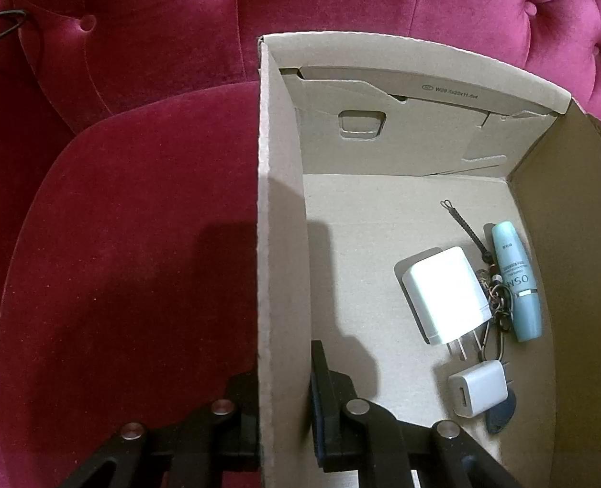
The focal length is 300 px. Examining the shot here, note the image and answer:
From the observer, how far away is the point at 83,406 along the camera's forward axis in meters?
0.15

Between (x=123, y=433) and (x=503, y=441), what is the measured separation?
0.745 feet

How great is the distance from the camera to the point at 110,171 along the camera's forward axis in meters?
0.25

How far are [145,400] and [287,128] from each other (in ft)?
0.60

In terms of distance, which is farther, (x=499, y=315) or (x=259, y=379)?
(x=499, y=315)

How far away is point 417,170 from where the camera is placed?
21.7 cm

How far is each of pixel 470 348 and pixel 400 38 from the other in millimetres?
193

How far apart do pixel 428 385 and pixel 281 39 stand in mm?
214

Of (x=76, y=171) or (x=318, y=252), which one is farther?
(x=76, y=171)

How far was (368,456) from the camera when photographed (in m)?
0.06

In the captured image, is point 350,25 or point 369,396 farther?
point 350,25

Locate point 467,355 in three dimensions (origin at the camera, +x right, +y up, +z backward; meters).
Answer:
(0.113, -0.071, -0.164)

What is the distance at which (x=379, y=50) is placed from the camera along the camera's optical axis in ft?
0.42

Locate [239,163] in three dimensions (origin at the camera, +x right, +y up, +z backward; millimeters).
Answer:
(-50, 69, -238)

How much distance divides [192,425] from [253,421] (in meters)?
0.02

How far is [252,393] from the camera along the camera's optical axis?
7.9 centimetres

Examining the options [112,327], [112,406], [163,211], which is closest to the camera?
[112,406]

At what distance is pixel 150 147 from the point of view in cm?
25.8

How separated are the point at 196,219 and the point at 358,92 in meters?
0.15

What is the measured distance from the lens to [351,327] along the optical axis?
175 mm

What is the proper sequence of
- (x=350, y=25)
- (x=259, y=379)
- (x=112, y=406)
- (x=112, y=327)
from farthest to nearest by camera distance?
(x=350, y=25) > (x=112, y=327) > (x=112, y=406) > (x=259, y=379)

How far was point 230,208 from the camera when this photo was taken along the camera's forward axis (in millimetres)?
217

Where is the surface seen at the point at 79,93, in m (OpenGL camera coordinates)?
(-0.285, 0.211, -0.268)
